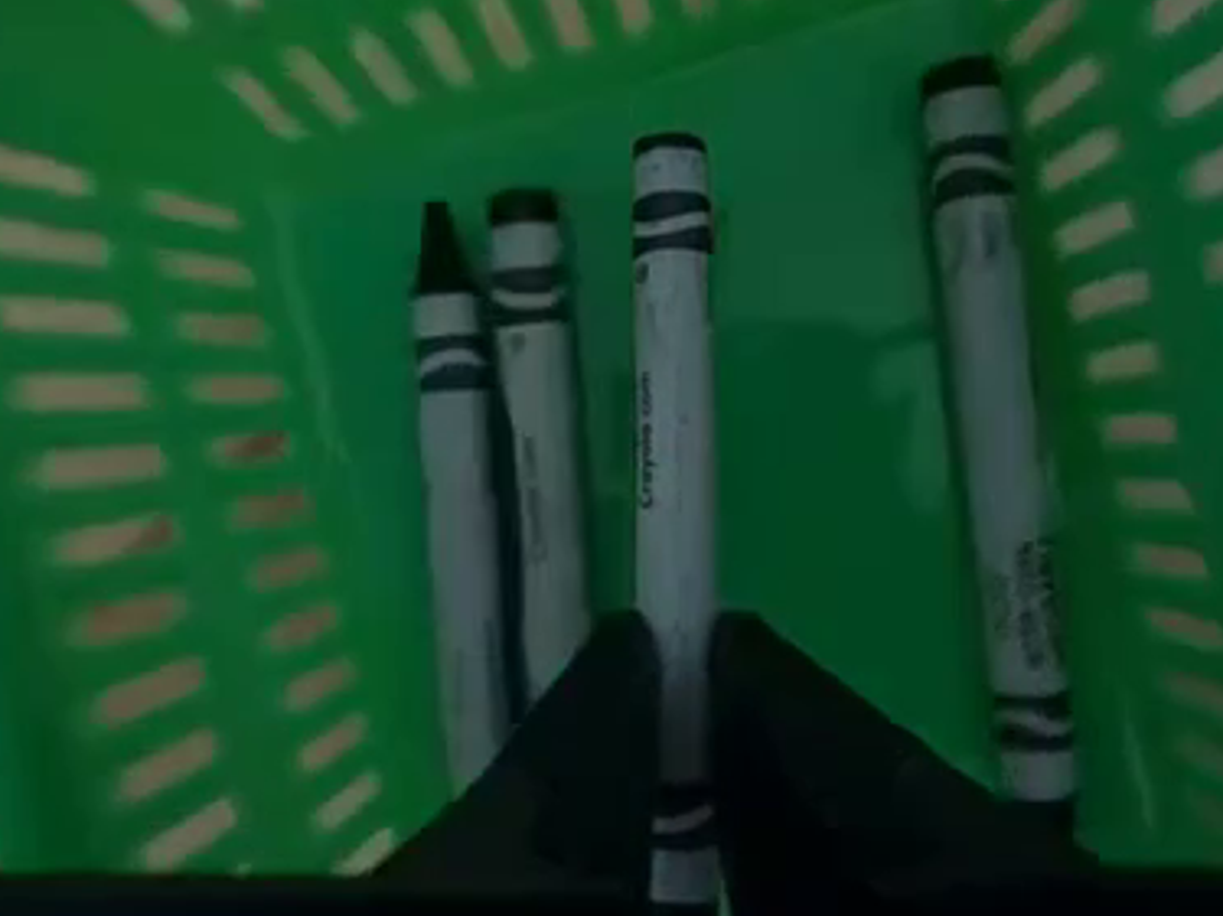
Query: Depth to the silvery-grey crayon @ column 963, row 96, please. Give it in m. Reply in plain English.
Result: The silvery-grey crayon @ column 963, row 96 sits 0.112 metres from the camera.
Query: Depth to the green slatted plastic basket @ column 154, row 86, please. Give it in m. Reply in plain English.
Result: The green slatted plastic basket @ column 154, row 86 sits 0.107 metres from the camera.
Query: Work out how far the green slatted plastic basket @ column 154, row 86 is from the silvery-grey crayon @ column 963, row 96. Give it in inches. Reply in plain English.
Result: From the green slatted plastic basket @ column 154, row 86 to the silvery-grey crayon @ column 963, row 96 it is 3.3 inches.
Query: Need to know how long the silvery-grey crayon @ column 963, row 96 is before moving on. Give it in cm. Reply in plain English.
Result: Lengthwise, the silvery-grey crayon @ column 963, row 96 comes in at around 8.0 centimetres.
